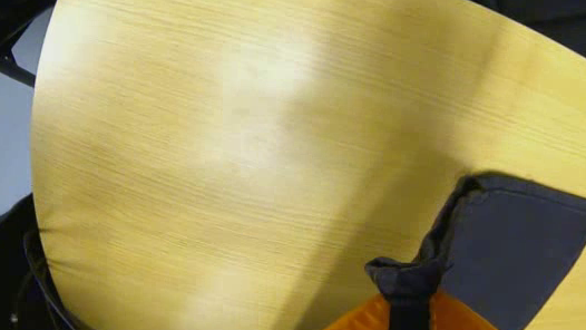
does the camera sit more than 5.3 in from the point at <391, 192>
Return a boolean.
True

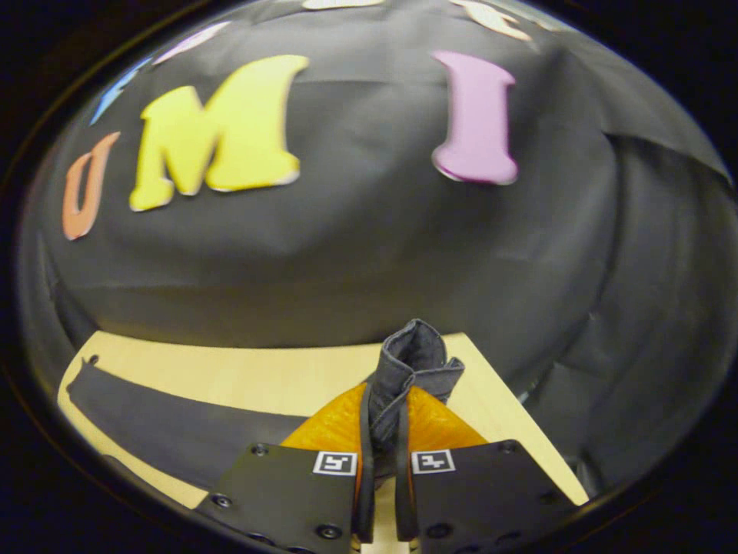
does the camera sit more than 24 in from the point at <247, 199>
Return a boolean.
False

